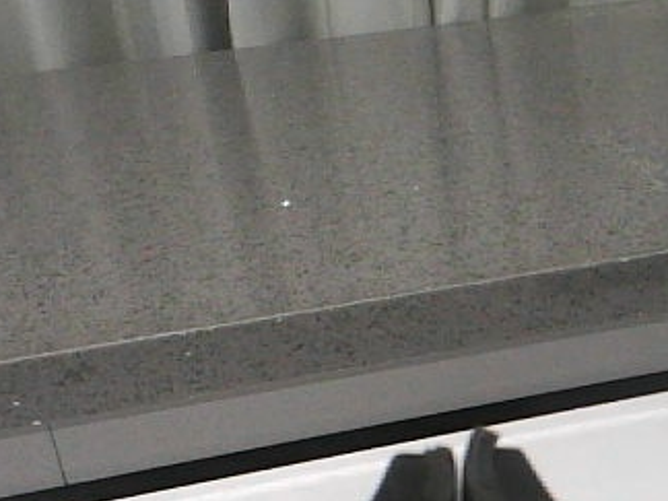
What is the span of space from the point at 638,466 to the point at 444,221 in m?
0.19

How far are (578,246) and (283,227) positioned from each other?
0.19 meters

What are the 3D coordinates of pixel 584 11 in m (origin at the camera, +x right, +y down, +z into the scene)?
(0.275, -0.263, 1.099)

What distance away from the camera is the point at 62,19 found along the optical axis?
3.566 ft

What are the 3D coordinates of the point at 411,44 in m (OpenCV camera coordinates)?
(0.080, -0.212, 1.044)

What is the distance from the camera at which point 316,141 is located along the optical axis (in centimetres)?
78.7

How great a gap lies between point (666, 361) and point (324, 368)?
0.21 metres

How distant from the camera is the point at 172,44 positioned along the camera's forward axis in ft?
3.64

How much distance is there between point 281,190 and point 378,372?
185mm

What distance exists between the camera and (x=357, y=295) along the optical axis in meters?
0.54

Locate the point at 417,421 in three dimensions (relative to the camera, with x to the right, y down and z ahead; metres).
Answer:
(0.048, 0.099, 0.581)

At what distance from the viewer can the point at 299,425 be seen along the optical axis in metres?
0.57

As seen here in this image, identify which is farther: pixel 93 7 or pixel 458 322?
pixel 93 7

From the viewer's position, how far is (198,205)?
68.8 cm

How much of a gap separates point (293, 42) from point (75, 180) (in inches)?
16.35

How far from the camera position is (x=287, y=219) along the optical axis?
0.65 meters

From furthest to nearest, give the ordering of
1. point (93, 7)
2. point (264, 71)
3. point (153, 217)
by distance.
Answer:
point (93, 7)
point (264, 71)
point (153, 217)

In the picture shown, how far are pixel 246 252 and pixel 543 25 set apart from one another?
578mm

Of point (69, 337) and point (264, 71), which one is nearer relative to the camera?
point (69, 337)

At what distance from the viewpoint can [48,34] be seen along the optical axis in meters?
1.08

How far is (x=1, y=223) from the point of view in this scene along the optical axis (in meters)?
0.70

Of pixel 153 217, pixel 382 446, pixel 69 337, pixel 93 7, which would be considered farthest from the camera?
pixel 93 7
